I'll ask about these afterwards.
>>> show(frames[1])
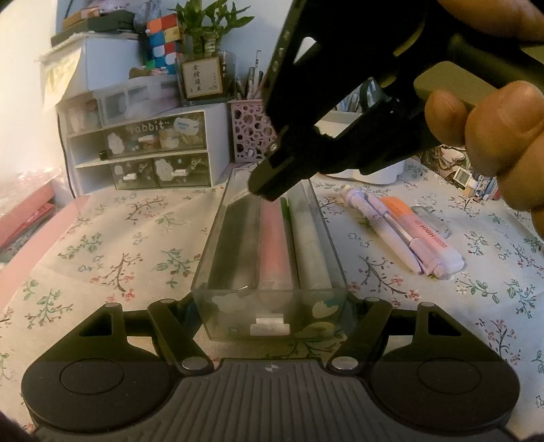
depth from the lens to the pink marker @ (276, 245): 12.9 cm.
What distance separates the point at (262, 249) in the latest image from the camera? 12.6 cm.
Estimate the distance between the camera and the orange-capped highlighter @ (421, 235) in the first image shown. 19.1 cm.
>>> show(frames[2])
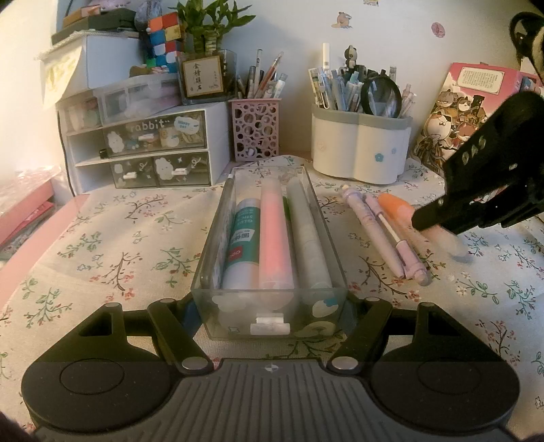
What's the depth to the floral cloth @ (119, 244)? 19.8 cm.
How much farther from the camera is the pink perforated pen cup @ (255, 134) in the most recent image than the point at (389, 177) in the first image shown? 6.0 cm.
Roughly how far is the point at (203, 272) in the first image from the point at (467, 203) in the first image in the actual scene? 33.0 cm.
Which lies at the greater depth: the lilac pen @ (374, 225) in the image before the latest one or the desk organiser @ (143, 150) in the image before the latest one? The desk organiser.
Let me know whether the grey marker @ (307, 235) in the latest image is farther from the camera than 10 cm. Yep.
